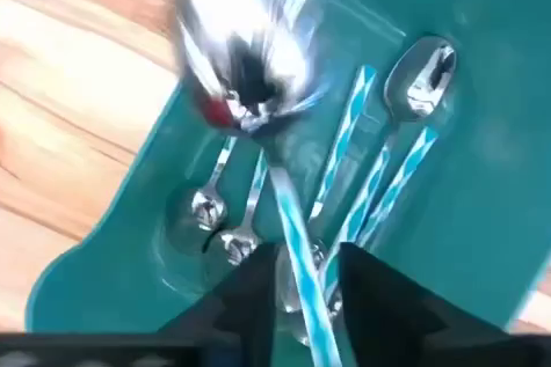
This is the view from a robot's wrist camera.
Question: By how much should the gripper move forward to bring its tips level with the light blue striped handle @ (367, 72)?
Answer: 0.182 metres.

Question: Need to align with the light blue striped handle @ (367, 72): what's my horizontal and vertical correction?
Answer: 0.055 metres right, then 0.045 metres up.

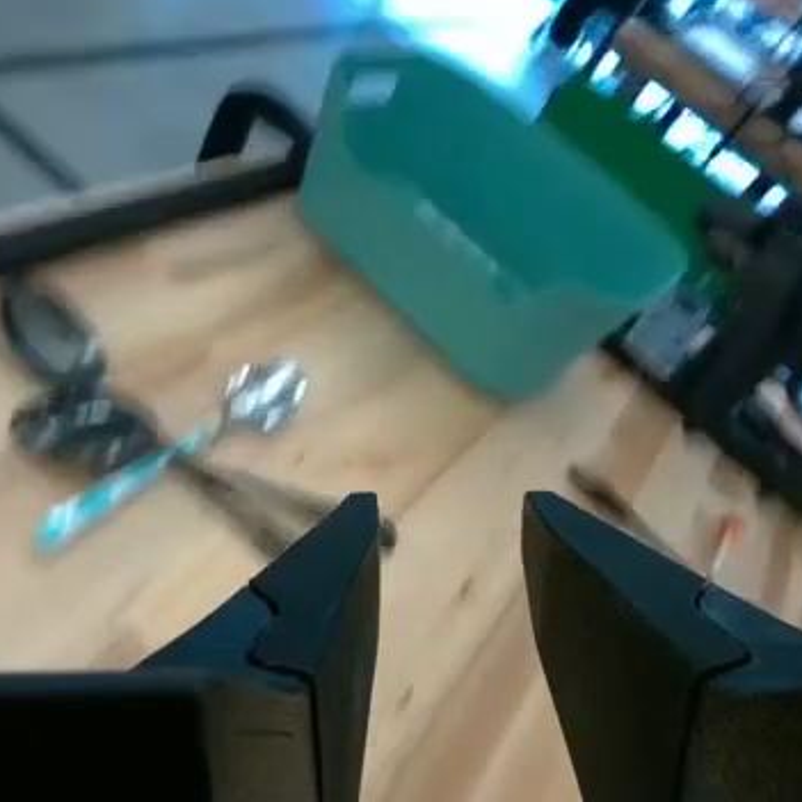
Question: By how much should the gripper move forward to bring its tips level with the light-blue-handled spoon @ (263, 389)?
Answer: 0.298 metres.

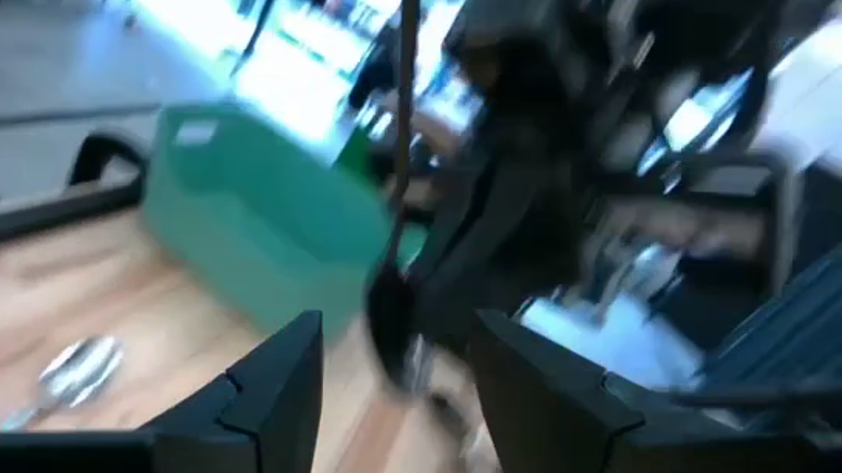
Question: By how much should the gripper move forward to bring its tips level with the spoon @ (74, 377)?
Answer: 0.183 metres.

